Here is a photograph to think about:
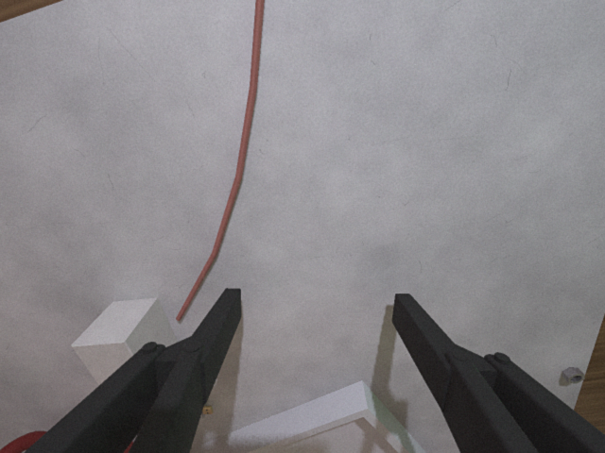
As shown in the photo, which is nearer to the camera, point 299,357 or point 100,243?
point 100,243

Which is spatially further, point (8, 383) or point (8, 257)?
point (8, 383)

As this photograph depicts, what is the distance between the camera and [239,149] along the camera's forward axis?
0.12m

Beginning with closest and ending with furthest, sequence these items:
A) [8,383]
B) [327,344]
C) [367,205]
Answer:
[367,205] → [327,344] → [8,383]

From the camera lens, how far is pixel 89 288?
15.7 cm

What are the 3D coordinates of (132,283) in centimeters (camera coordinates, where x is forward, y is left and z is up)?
(15.5, 9.9, -3.3)

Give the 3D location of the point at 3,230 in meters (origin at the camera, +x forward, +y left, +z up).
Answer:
(0.141, 0.159, -0.002)

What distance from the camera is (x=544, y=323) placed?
0.535 ft

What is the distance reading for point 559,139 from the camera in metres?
0.12

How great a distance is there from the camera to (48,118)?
116mm

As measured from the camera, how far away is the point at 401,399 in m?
0.20

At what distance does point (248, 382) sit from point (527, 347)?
0.19 metres

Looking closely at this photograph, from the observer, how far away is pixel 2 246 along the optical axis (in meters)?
0.14

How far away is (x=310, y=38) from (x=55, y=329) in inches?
8.89

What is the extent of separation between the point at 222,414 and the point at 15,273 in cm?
16.9

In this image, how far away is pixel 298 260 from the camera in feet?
0.48

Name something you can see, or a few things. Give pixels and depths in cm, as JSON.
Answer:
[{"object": "nut", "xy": [573, 375], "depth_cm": 17.6}, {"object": "block", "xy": [122, 335], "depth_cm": 13.3}]

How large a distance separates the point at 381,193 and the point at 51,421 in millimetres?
313
